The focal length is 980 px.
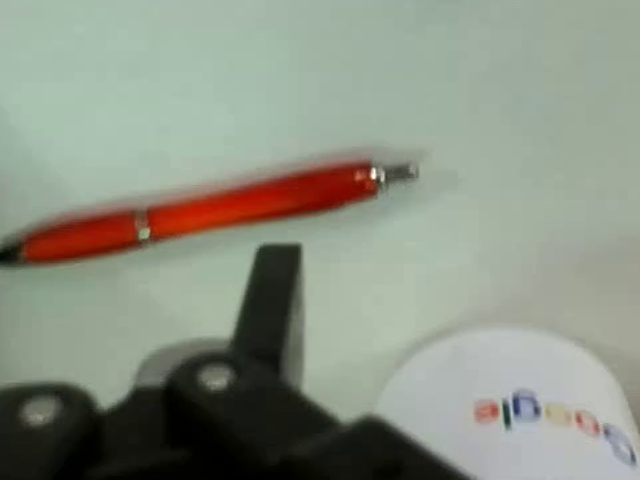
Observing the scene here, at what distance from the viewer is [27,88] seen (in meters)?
0.29

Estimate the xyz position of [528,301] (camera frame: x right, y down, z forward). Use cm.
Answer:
(6.8, 2.0, 31.4)

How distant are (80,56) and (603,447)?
0.610 feet

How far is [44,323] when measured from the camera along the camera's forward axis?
0.33 m

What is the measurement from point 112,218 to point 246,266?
0.147ft

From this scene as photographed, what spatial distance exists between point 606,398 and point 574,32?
0.366 ft

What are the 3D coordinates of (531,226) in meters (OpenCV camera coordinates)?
(0.066, -0.004, 0.302)

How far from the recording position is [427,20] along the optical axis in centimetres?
27.4

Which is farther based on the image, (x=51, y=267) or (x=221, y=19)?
(x=51, y=267)

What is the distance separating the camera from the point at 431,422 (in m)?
0.28

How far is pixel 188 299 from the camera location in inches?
12.76

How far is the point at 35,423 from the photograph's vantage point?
0.353 ft

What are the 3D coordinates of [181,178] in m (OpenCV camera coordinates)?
(-0.042, -0.019, 0.304)

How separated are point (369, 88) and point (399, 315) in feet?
0.26

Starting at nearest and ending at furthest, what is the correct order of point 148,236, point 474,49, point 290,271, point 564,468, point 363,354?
point 290,271, point 564,468, point 474,49, point 148,236, point 363,354

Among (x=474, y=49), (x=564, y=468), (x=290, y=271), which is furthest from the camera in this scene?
(x=474, y=49)

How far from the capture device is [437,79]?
28.1cm

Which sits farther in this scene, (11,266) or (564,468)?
(11,266)

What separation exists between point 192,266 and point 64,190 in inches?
1.82

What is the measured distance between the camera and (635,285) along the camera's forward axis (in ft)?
1.01

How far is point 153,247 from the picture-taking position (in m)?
0.32

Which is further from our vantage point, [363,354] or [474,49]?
[363,354]

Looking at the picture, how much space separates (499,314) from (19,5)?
0.17 metres
